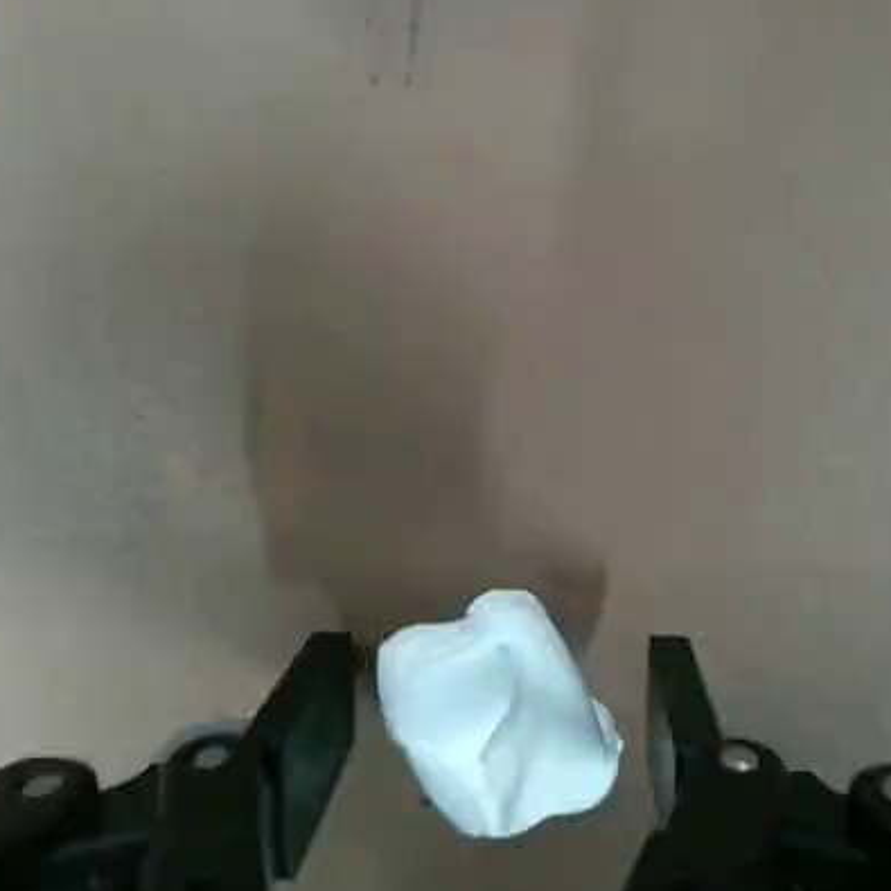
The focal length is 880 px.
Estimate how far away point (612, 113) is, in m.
0.13
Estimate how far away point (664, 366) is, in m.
0.15
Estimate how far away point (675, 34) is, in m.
0.13
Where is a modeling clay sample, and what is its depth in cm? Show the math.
Position in the image: (499, 711)
Edges: (438, 624), (556, 816)
Apparent span = √((556 − 438)² + (816 − 624)²) = 225 px
True span ≈ 3.7 cm
Depth = focal length × true span ÷ apparent span = 880 × 3.7 ÷ 225 = 14.5 cm
